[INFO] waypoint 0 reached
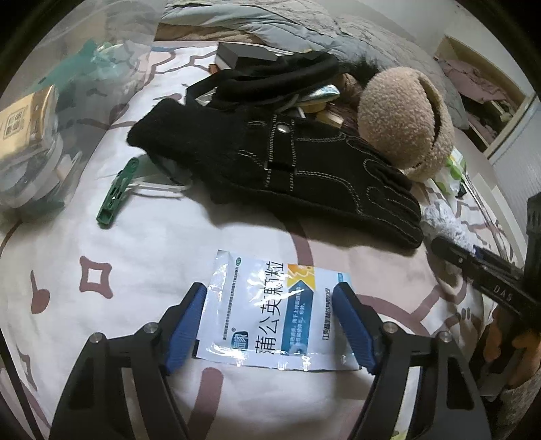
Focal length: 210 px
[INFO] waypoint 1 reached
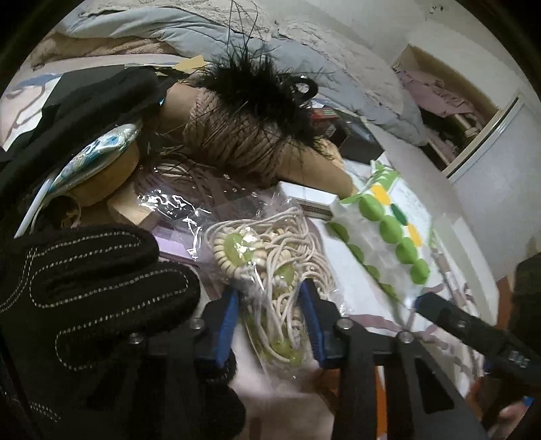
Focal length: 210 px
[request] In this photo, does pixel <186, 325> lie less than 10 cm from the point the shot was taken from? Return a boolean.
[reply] true
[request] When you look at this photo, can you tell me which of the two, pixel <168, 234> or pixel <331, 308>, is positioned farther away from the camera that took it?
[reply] pixel <168, 234>
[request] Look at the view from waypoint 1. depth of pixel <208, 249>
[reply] 11 cm
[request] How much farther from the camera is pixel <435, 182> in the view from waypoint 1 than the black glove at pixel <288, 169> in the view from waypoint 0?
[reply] 48 cm
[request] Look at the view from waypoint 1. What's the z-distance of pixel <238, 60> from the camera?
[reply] 12 cm
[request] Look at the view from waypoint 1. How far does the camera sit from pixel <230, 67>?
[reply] 12 cm
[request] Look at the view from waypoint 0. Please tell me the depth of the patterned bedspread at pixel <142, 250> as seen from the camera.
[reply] 11 cm
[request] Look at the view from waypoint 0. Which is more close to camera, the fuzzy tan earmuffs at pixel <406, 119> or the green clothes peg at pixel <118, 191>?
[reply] the green clothes peg
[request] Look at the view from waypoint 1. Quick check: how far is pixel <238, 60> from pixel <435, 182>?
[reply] 86 cm
